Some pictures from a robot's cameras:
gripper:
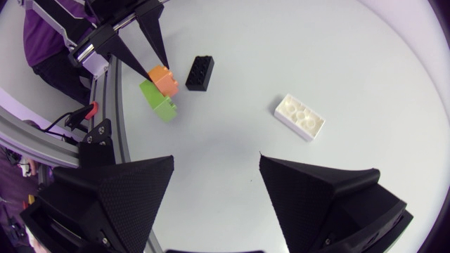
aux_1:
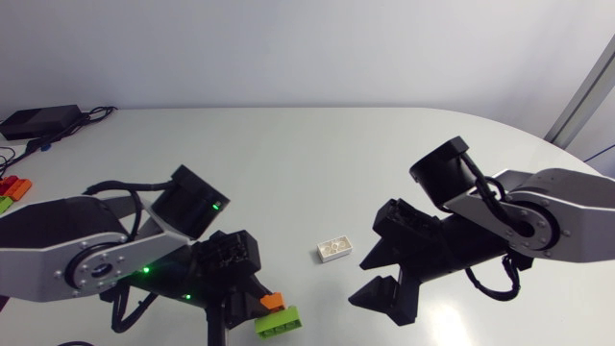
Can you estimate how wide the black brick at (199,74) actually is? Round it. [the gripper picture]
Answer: 0.04 meters
